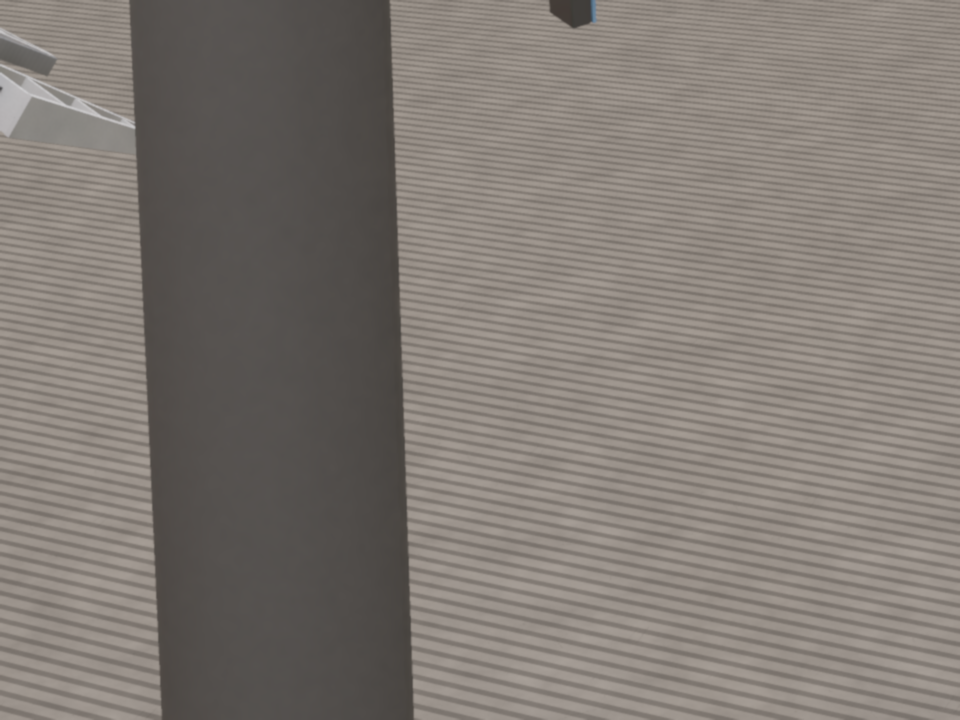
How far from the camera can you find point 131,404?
3.70 meters

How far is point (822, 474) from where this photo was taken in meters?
3.36

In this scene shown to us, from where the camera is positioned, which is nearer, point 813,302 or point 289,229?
point 289,229

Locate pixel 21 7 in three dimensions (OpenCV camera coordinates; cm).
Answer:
(-72.5, -55.7, 532.7)

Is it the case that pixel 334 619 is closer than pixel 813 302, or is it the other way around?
pixel 334 619

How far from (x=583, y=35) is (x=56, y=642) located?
1963 millimetres

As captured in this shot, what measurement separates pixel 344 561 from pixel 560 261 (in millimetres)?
3258

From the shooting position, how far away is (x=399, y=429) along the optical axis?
0.77 metres

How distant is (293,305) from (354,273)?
1.6cm

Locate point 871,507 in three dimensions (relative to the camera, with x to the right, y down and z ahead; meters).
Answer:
(0.381, 0.143, 3.276)

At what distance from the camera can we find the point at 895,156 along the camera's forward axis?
13.970 ft

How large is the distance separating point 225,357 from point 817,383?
286.7 cm

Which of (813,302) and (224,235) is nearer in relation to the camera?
(224,235)

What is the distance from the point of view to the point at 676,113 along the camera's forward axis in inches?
177.43

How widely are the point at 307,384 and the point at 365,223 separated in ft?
0.13

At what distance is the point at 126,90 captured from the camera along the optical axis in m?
4.84

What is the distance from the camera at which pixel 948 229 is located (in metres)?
3.99

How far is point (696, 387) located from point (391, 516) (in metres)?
2.85

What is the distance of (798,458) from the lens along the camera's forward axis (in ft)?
11.16

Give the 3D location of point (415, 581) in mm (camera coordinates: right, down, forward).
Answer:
(-61, 211, 3212)

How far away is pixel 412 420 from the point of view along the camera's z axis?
3.59 m
